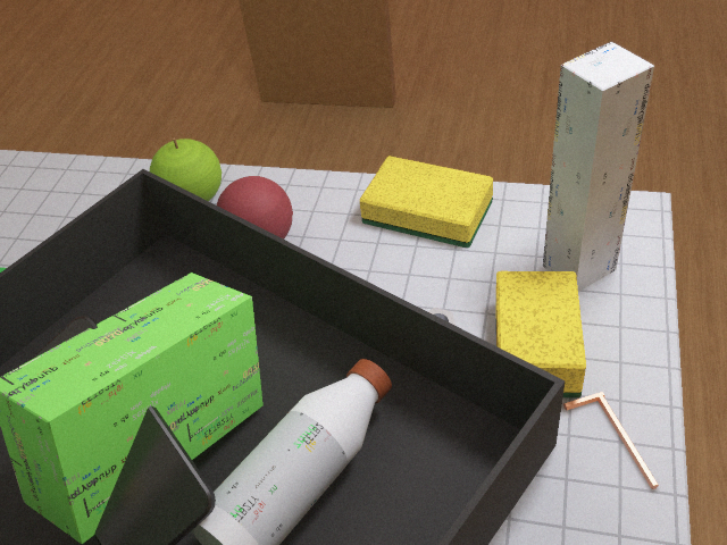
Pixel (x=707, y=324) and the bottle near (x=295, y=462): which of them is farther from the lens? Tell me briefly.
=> That's pixel (x=707, y=324).
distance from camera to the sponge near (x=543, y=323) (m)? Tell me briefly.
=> About 0.577 metres from the camera.
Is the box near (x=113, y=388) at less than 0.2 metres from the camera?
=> no
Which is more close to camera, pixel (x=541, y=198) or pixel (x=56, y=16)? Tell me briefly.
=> Should be pixel (x=541, y=198).
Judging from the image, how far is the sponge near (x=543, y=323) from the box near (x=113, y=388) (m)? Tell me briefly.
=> About 0.298 metres, straight-line.
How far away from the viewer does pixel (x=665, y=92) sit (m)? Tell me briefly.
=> The camera is 1.880 metres from pixel (x=665, y=92).
